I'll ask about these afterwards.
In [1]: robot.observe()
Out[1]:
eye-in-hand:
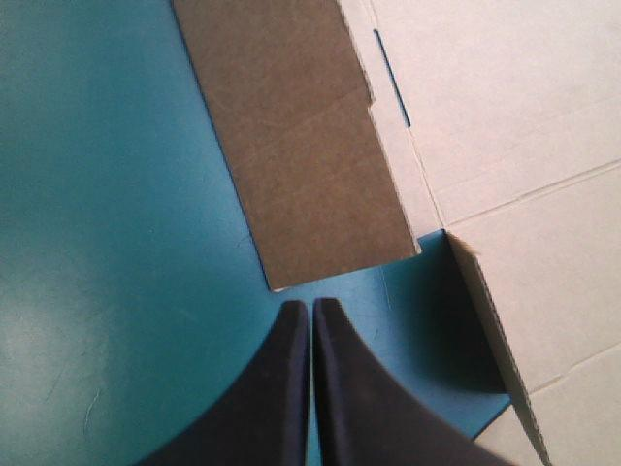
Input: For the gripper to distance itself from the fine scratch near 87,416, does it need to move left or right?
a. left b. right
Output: b
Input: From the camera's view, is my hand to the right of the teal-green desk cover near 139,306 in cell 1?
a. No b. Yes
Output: b
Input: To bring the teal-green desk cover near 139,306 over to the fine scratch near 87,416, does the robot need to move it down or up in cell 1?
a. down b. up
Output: a
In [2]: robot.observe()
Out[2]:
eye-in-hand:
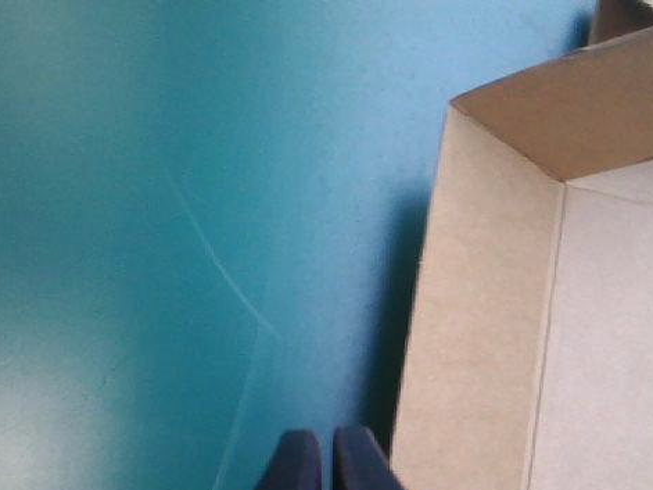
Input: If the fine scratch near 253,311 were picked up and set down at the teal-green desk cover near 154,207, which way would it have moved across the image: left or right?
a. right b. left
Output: b
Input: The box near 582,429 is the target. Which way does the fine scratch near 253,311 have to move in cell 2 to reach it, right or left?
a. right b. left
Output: a
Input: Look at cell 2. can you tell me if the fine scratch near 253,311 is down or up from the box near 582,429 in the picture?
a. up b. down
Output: a
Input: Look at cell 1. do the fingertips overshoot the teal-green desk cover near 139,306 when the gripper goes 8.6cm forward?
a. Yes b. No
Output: b
